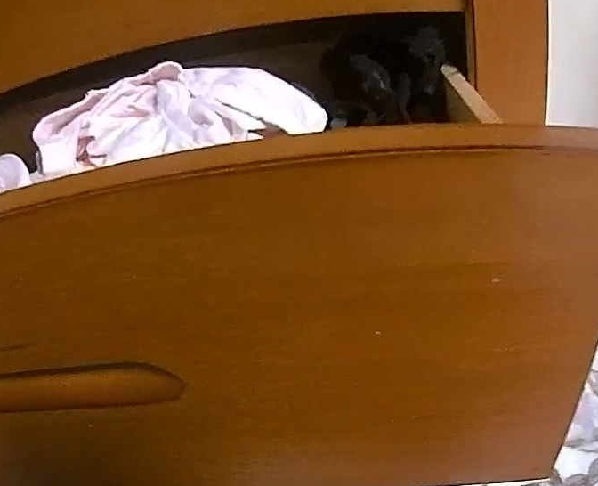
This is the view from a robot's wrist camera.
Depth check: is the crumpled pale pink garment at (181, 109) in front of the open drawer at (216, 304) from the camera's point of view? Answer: no
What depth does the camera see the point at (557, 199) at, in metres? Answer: 0.137 metres
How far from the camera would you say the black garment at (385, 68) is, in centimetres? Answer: 33.3 centimetres
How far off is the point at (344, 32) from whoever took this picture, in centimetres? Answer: 37.1 centimetres
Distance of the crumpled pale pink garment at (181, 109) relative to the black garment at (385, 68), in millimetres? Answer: 136 millimetres
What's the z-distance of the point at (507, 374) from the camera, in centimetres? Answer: 17.1 centimetres
